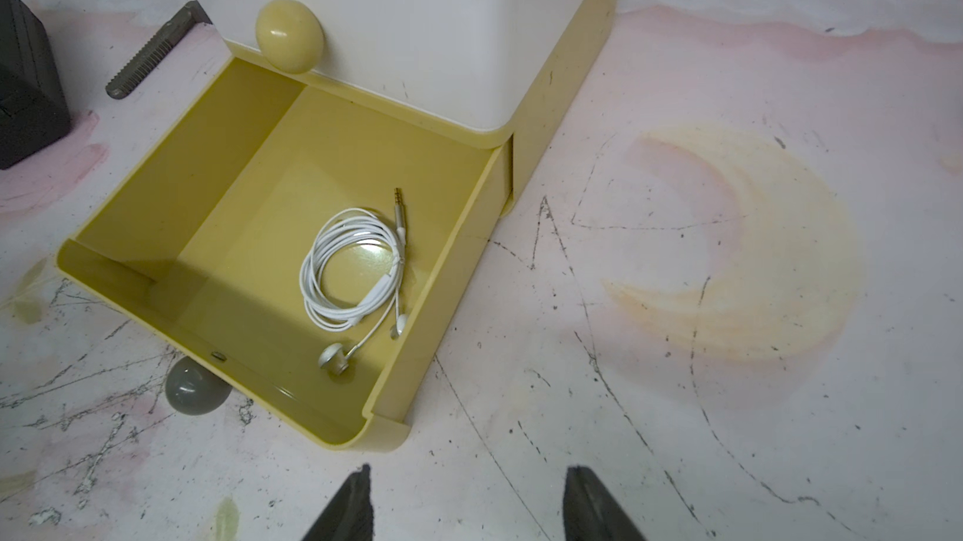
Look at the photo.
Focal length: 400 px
* **fingertip plane to the grey knob located at (x=194, y=391) (centimetres):** 8.0
* **fingertip distance (the yellowish knob located at (x=289, y=36)) (centimetres):** 18.1
* **left or right the grey knob located at (x=194, y=391):** left
